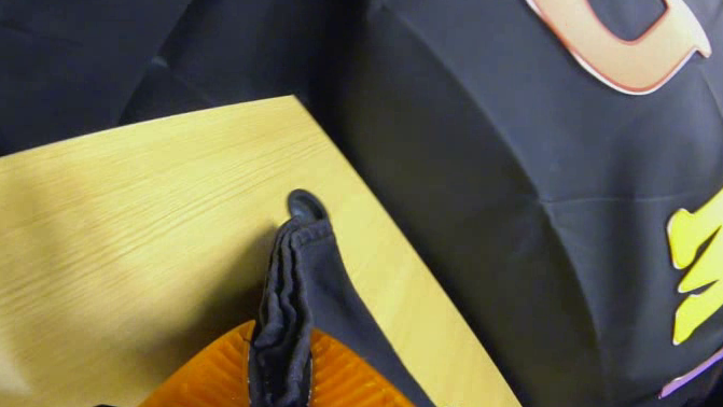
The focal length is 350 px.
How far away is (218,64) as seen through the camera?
1.581 feet

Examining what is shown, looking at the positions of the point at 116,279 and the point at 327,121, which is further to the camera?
the point at 327,121

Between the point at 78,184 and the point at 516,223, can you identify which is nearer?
the point at 78,184

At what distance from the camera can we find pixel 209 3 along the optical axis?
0.399 m

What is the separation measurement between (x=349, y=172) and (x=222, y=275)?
0.247m

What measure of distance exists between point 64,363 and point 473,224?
1.480ft

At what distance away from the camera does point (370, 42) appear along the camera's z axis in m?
0.389

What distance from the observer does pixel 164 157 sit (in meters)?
0.222

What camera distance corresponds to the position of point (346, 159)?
1.576 feet

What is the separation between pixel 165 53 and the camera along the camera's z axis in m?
0.460

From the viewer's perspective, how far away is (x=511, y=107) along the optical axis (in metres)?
0.363

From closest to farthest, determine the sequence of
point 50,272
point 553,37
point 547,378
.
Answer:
point 50,272, point 553,37, point 547,378

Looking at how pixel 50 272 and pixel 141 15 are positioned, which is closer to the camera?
pixel 50 272

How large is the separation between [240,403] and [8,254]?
15.3 centimetres

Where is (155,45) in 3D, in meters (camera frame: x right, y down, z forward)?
(-0.305, -0.282, 0.410)

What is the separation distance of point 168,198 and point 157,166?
0.100ft

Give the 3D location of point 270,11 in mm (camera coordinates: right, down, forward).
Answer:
(-117, -320, 418)

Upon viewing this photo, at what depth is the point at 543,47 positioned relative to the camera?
32.3cm

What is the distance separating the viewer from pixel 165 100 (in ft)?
1.710

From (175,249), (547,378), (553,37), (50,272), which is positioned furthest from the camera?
(547,378)

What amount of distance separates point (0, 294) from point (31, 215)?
0.185ft

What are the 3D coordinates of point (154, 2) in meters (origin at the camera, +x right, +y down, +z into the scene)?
(-0.271, -0.325, 0.340)

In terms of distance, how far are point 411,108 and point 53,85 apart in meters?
0.548
